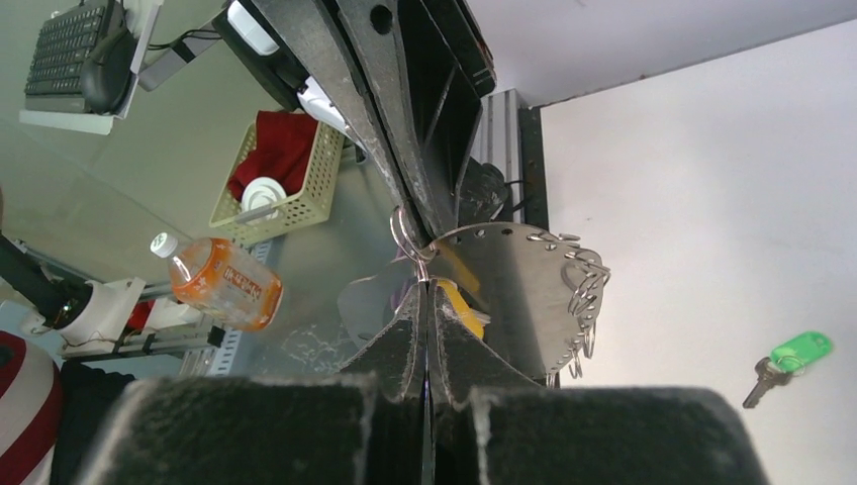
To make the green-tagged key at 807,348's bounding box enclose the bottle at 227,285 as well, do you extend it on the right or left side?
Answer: left
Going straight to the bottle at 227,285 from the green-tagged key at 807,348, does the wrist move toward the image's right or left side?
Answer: left
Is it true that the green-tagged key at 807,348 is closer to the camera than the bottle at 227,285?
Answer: yes
